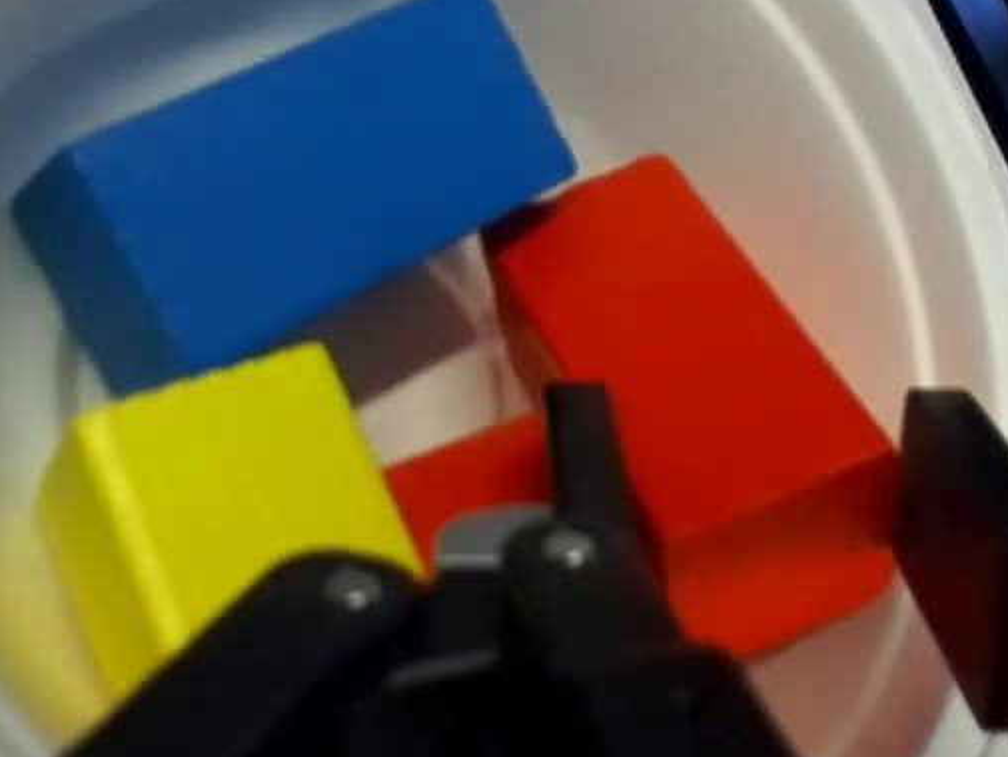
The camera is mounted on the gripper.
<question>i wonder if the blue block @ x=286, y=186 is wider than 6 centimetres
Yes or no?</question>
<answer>No</answer>
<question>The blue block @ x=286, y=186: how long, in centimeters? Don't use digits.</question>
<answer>Six centimetres</answer>
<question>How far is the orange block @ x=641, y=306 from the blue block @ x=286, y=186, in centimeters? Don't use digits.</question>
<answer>Five centimetres</answer>
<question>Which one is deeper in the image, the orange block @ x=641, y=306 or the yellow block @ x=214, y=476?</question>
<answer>The orange block</answer>
